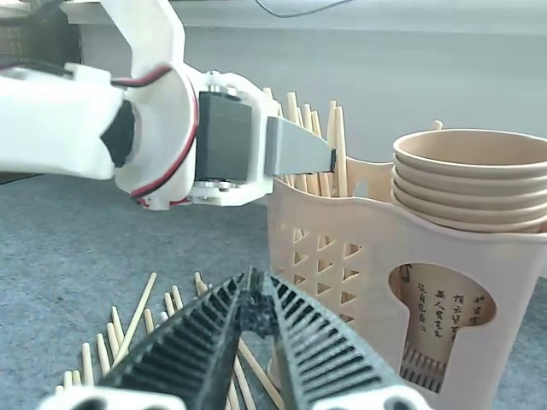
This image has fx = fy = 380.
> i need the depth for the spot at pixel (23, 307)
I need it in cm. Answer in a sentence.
The camera is 34.3 cm from the spot at pixel (23, 307).
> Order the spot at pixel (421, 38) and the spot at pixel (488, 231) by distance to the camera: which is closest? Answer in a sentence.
The spot at pixel (488, 231) sits closer.
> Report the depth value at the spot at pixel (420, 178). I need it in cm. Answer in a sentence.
The camera is 17.4 cm from the spot at pixel (420, 178).
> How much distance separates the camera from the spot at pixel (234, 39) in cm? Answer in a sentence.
I'd estimate 52.1 cm.
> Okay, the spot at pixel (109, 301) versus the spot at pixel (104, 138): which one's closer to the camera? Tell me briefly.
Should be the spot at pixel (104, 138).
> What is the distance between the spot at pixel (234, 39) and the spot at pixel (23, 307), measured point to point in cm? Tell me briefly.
Straight line: 39.8 cm.
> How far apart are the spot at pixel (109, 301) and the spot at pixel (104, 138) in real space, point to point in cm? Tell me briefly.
Around 27.7 cm, point to point.
